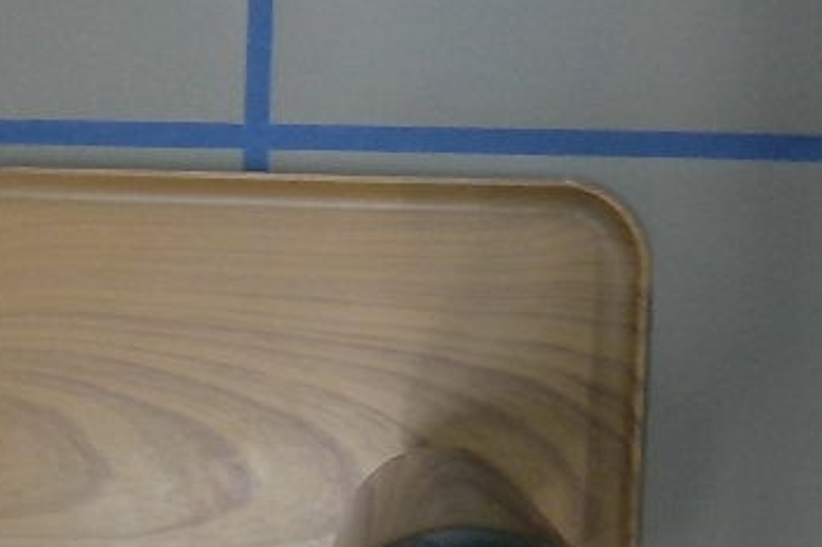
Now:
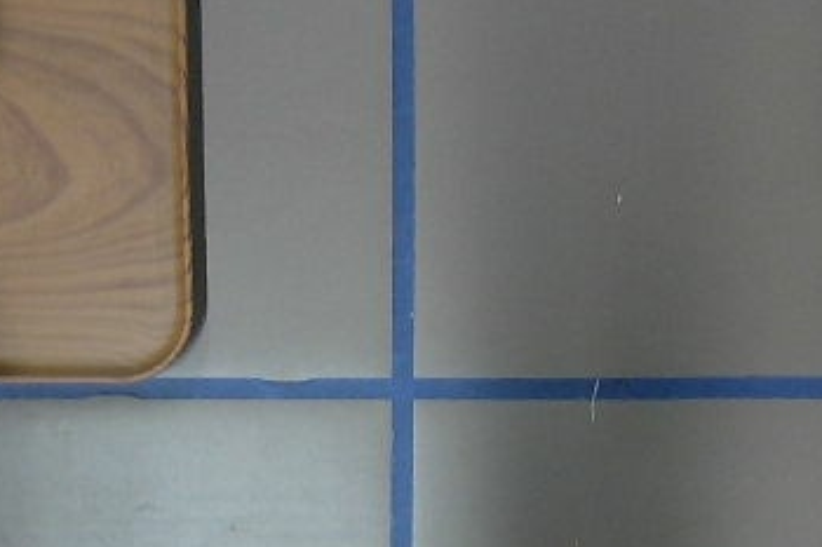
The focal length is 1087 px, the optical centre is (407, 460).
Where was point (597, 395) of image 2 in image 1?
out of view
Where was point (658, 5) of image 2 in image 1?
out of view
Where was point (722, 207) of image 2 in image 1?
out of view
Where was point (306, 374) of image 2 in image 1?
out of view
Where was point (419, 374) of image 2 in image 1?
out of view
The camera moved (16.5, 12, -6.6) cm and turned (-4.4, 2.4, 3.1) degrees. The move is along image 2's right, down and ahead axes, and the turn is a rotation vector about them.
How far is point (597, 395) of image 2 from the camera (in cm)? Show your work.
In image 1: out of view, so can't triangulate
Depth by eye ≈ 49.1 cm
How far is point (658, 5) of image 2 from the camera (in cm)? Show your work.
In image 1: out of view, so can't triangulate
Depth by eye ≈ 46.9 cm
